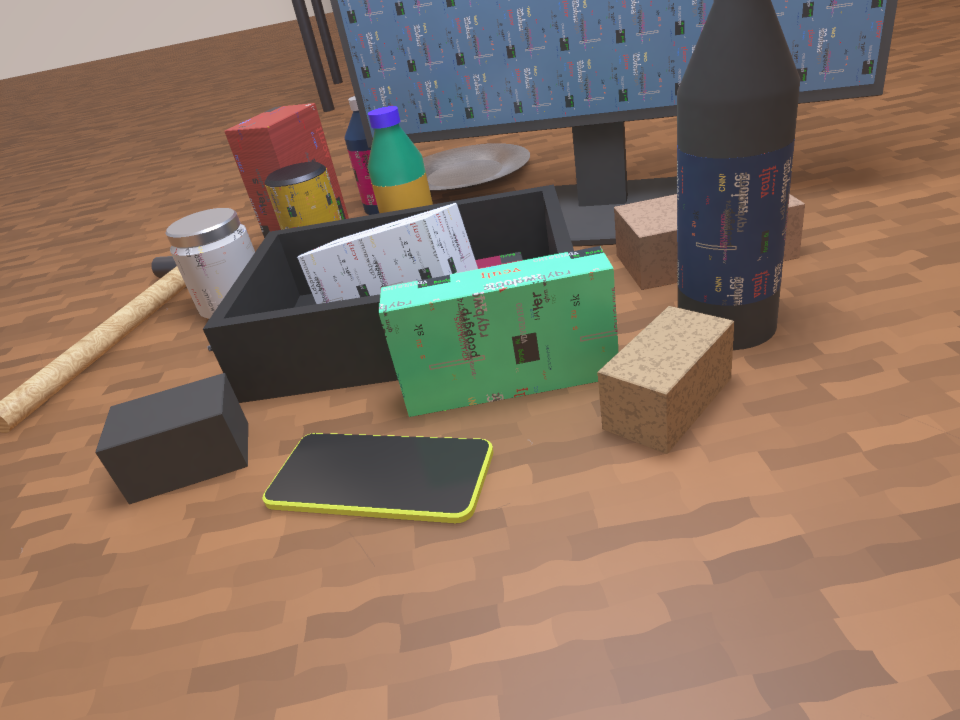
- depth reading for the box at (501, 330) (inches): 18.3
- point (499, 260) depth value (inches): 25.0
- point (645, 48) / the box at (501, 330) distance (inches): 14.7
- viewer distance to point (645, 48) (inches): 25.6
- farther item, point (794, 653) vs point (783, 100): point (783, 100)
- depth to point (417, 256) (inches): 21.3
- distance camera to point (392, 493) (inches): 16.6
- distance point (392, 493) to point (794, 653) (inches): 9.5
